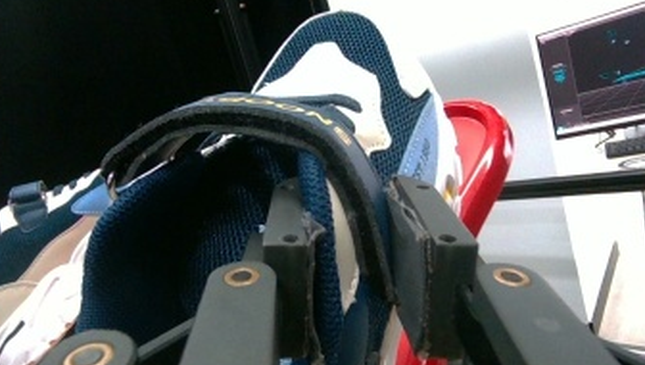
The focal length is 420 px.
Find the depth of the point at (544, 27). In mm, please. No need to be exact. Reply in plain English.
Its depth is about 1382 millimeters.
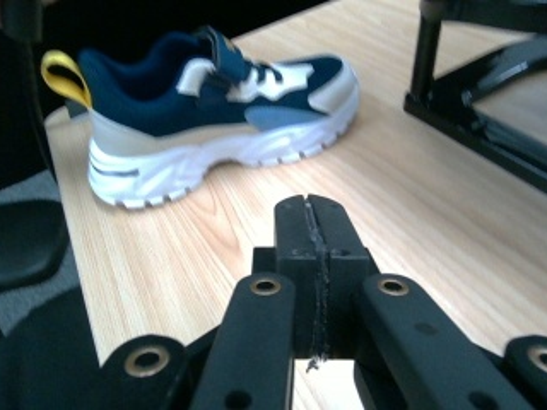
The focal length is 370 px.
Find the depth of the point at (221, 46). In mm, please. No need to be exact. Reply in plain English.
Its depth is about 238 millimeters.
